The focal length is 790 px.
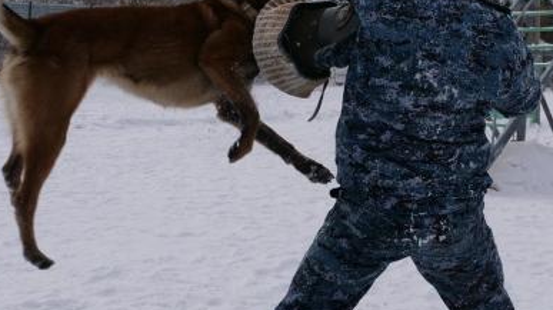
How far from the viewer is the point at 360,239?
8.42 ft

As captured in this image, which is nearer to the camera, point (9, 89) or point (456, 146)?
point (456, 146)

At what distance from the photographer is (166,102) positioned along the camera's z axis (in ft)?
10.2

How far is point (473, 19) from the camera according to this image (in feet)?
7.86

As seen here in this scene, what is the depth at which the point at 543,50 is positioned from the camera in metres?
10.8

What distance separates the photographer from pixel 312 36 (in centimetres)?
251

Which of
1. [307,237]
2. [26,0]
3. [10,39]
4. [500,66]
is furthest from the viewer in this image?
[26,0]

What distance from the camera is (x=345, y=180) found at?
2.58m

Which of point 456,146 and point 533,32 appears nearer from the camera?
point 456,146

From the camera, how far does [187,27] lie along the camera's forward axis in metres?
3.00

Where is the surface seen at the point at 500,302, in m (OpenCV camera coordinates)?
(0.75, 0.49, 2.67)

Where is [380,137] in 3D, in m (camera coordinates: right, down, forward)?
(0.33, -0.05, 2.48)

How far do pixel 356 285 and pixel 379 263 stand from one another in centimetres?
11

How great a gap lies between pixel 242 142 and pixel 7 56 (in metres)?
1.07

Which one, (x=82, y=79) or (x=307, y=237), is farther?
(x=307, y=237)

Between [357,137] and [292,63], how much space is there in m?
0.32

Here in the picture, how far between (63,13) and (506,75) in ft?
5.64

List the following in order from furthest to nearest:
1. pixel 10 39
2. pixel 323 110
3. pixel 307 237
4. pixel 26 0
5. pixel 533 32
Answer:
pixel 323 110 > pixel 26 0 > pixel 533 32 > pixel 307 237 > pixel 10 39

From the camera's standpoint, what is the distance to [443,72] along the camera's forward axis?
7.81 feet

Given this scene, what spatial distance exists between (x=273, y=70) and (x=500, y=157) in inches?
311

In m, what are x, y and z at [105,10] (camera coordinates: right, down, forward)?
(-0.67, -0.57, 3.08)

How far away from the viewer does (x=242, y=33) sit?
9.52ft

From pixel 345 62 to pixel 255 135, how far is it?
0.53 meters
